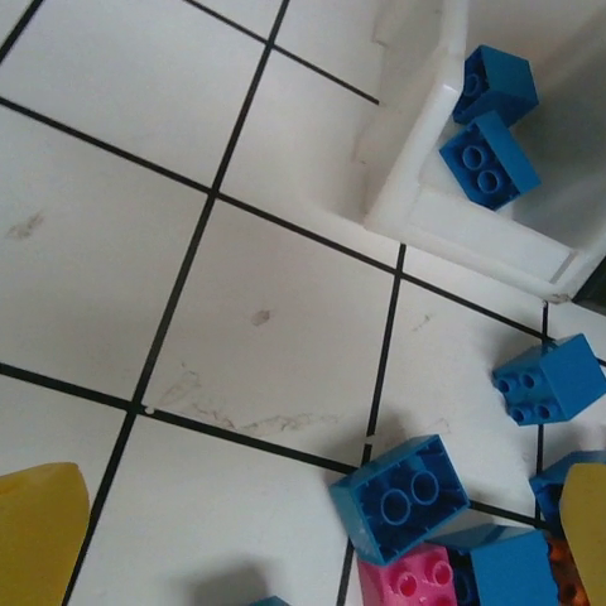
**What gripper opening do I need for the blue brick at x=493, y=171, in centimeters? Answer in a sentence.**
Measured across, the blue brick at x=493, y=171 comes to 3.6 centimeters.

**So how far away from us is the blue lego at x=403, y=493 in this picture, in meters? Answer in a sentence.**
In camera coordinates, the blue lego at x=403, y=493 has a depth of 0.197 meters.

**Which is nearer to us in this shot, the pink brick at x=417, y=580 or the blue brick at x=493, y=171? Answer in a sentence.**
Comparing how far the pink brick at x=417, y=580 and the blue brick at x=493, y=171 are from the camera, the nearer is the pink brick.

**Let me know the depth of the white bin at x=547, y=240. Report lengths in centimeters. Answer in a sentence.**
Looking through the camera, the white bin at x=547, y=240 is about 24.0 centimeters away.

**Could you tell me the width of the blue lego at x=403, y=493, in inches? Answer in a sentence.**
From the image, the width of the blue lego at x=403, y=493 is estimated at 1.3 inches.

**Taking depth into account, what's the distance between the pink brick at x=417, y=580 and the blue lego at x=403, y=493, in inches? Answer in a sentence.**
Going straight from the pink brick at x=417, y=580 to the blue lego at x=403, y=493 covers 1.2 inches.

